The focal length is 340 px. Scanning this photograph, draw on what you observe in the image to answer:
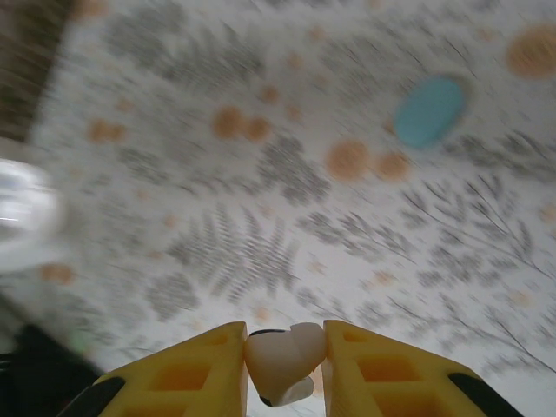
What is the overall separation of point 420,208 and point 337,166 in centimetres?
8.4

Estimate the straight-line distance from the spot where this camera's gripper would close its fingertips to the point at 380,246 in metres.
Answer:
0.218

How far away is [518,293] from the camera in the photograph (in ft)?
0.817

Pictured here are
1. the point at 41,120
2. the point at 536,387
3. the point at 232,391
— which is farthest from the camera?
the point at 41,120

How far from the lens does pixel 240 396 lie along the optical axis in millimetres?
73

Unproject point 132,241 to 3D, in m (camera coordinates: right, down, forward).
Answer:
(-0.181, 0.040, 0.413)

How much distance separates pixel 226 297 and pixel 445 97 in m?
0.271

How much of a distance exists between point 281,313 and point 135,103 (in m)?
0.332

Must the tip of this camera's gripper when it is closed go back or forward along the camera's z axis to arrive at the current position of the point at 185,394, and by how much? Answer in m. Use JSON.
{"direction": "back", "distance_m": 0.035}

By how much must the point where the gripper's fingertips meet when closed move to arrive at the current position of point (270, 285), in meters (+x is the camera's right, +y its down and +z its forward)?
(-0.011, 0.039, 0.237)

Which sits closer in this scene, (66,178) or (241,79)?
(241,79)

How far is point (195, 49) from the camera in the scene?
420 millimetres

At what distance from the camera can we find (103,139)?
1.522 ft

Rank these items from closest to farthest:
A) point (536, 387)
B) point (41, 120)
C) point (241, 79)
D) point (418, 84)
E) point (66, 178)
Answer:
1. point (536, 387)
2. point (418, 84)
3. point (241, 79)
4. point (66, 178)
5. point (41, 120)

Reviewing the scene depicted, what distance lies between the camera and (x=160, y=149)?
418mm

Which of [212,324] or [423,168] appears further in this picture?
[212,324]

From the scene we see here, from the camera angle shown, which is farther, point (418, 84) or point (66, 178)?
point (66, 178)

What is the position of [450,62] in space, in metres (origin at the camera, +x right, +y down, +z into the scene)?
(0.149, -0.127, 0.294)

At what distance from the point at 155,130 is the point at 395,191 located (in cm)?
30.0

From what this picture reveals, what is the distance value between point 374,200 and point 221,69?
0.239 m

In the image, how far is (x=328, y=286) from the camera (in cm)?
30.7

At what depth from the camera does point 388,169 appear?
302 mm

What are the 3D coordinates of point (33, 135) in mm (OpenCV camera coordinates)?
(-395, -115, 535)

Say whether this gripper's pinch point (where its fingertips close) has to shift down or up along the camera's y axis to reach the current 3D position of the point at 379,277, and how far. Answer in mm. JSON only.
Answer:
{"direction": "down", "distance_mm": 24}

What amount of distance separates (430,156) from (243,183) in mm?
183

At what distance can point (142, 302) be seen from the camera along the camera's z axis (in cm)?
39.2

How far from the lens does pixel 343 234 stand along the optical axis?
0.309 meters
